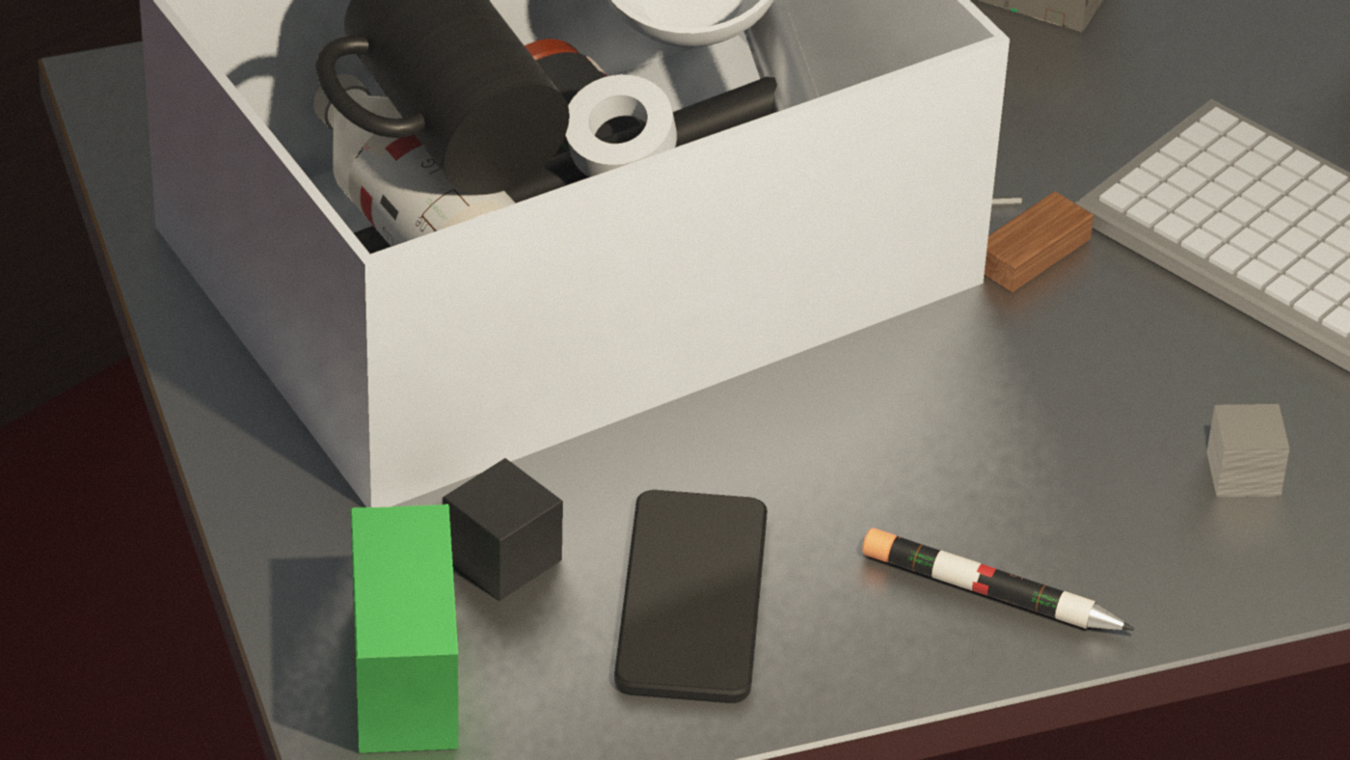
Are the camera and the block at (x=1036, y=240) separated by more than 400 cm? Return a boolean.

False

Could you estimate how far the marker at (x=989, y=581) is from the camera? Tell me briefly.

208 cm or so.

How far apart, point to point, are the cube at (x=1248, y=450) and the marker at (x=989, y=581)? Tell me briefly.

Just about 16 cm.

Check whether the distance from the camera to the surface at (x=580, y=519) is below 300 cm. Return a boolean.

True

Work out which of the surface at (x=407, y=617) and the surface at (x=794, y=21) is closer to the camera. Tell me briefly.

The surface at (x=407, y=617) is nearer the lens.

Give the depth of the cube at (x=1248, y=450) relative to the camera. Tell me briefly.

Estimated at 213 cm.

